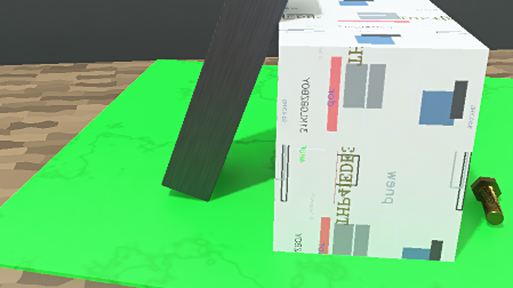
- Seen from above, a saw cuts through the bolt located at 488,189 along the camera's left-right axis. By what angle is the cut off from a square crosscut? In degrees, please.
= 12
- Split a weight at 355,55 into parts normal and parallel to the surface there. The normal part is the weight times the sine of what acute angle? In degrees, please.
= 0
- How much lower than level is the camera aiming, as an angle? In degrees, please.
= 26
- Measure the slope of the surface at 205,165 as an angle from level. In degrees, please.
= 90
